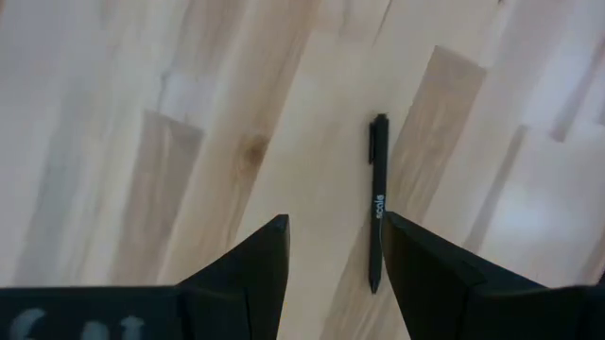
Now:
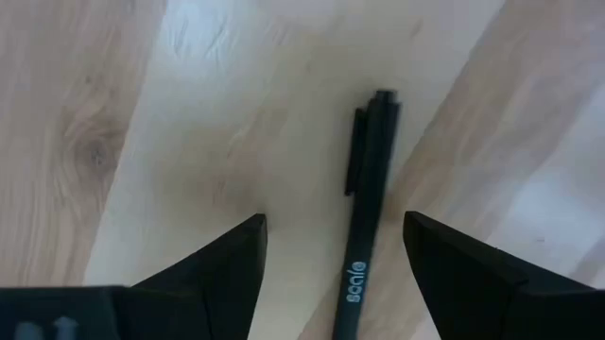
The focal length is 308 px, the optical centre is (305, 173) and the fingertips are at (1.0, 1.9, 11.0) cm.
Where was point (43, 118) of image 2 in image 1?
[232, 138]
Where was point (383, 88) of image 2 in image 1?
[380, 113]
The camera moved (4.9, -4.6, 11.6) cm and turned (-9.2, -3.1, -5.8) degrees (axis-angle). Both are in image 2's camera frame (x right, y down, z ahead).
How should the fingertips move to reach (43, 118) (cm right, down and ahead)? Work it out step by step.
In image 1: (232, 138)
Lens distortion: small
Corrected for the turn = (232, 138) rotated by (9.2, 3.1, 5.8) degrees = (254, 81)
Shift in x = 254 − 43 = 211 px
Pixels from centre = 254 − 305 = -51 px
Depth = (focal length × move right − pixels from centre × move ahead) ÷ shift = (308 × 4.9 − (-51) × 11.6) ÷ 211 = (1509.2 − (-591.6)) ÷ 211 = 2100.8 ÷ 211 = 10.0 cm
Right of the camera = (x − centre x) × depth ÷ focal length = (43 − 305) × 10.0 ÷ 308 = -8.5 cm
Down from the camera = (y − centre y) × depth ÷ focal length = (118 − 173) × 10.0 ÷ 308 = -1.8 cm
From the fingertips = (right, down, depth) − fingertips = (-8.5, -1.8, 10.0) − (1.0, 1.9, 11.0) = (-9.5, -3.7, -1.0) cm
If I closed now, would that point be between the fingertips? no
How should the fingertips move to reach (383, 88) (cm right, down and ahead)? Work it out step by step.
In image 1: (380, 113)
Lens distortion: small
Corrected for the turn = (380, 113) rotated by (9.2, 3.1, 5.8) degrees = (410, 68)
Shift in x = 410 − 383 = 27 px
Pixels from centre = 410 − 305 = 105 px
Depth = (focal length × move right − pixels from centre × move ahead) ÷ shift = (308 × 4.9 − 105 × 11.6) ÷ 27 = (1509.2 − 1218) ÷ 27 = 291.2 ÷ 27 = 10.8 cm
Right of the camera = (x − centre x) × depth ÷ focal length = (383 − 305) × 10.8 ÷ 308 = 2.7 cm
Down from the camera = (y − centre y) × depth ÷ focal length = (88 − 173) × 10.8 ÷ 308 = -3.0 cm
From the fingertips = (right, down, depth) − fingertips = (2.7, -3.0, 10.8) − (1.0, 1.9, 11.0) = (1.7, -4.9, -0.2) cm
If I closed now, would that point be between the fingertips? no
